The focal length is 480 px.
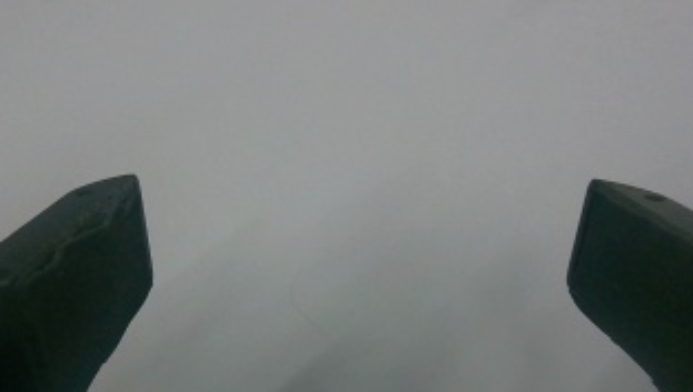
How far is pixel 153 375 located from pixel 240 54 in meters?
0.146

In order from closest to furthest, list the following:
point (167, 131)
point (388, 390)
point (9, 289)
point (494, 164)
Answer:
point (9, 289) < point (388, 390) < point (494, 164) < point (167, 131)

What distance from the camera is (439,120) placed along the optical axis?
0.592 feet

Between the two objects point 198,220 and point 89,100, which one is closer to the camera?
point 198,220

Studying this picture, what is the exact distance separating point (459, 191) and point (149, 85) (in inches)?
5.55

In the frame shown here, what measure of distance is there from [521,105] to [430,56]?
45 millimetres

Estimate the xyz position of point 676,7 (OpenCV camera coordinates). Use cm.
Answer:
(13.9, -7.9, 21.2)

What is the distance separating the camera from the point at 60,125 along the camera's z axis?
19.6 cm

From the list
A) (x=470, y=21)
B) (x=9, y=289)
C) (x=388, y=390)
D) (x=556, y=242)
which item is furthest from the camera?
(x=470, y=21)

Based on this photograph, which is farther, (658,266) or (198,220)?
(198,220)

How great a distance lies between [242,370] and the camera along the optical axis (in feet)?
0.410

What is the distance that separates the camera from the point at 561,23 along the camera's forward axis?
0.212 meters

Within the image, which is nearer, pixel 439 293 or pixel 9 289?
pixel 9 289

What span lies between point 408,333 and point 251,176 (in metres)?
0.079

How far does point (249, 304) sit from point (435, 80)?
115 millimetres

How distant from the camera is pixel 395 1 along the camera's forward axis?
235mm

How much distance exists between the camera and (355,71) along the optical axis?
20.3 centimetres

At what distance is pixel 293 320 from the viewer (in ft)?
0.437

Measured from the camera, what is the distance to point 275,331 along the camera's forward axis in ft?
0.432

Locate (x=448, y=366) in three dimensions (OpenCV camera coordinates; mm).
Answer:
(26, 43, 121)

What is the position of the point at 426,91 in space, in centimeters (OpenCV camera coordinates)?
(3.1, -4.0, 19.1)

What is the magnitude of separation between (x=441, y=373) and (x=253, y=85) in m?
0.139

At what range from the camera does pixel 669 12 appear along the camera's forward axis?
8.27 inches
